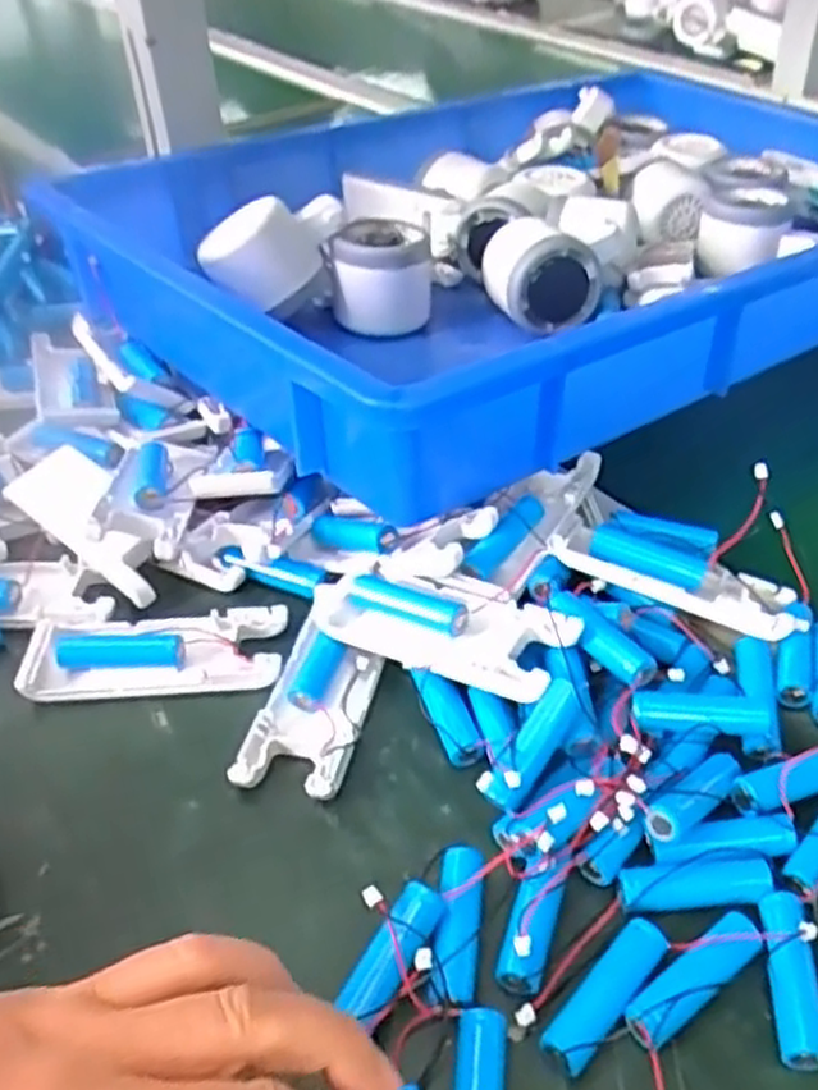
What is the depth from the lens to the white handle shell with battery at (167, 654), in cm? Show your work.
Opposite edges: (14, 677), (281, 656)
Real span across the line of sight ≈ 11.3 cm
Apparent span = sqrt((281 - 14)^2 + (677 - 656)^2) = 268 px
Focal length ≈ 950 px
Distance from the camera = focal length * real span / apparent span = 950 * 11.3 / 268 = 40.1 cm
